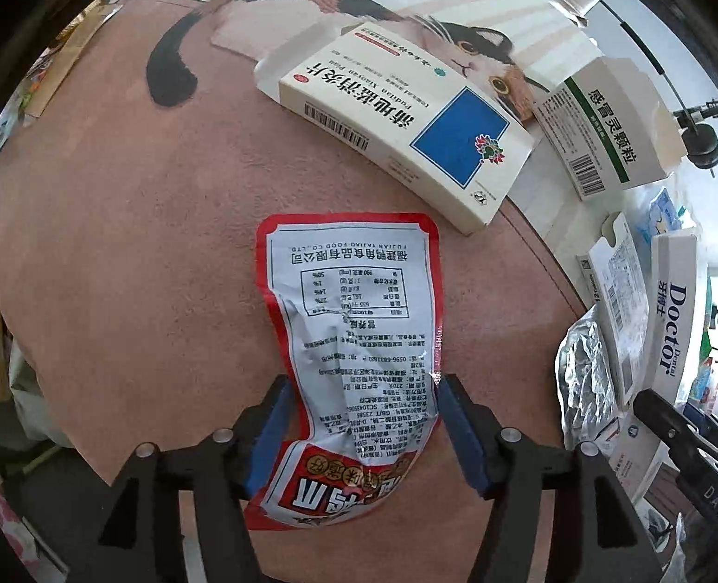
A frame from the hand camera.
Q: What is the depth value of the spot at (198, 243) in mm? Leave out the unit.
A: 119
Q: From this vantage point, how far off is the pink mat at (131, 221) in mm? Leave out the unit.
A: 113
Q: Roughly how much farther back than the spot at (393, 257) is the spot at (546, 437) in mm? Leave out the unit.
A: 26
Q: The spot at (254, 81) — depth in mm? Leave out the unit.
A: 122
